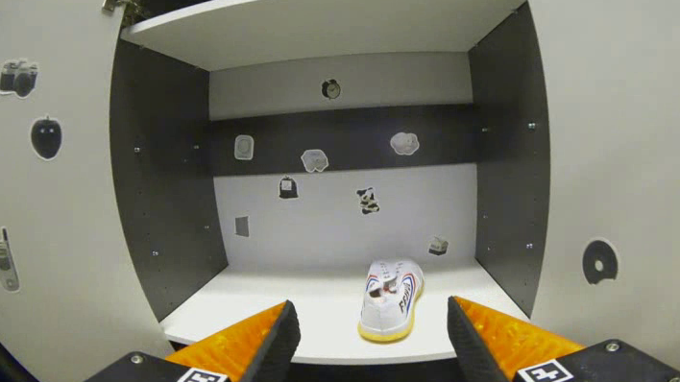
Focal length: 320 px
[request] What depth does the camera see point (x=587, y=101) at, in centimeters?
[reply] 16.9 centimeters
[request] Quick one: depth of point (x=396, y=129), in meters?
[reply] 0.535 meters
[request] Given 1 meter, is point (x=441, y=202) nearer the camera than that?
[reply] yes
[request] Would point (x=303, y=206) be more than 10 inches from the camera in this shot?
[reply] yes
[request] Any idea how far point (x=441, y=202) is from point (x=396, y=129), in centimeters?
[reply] 18.1 centimeters
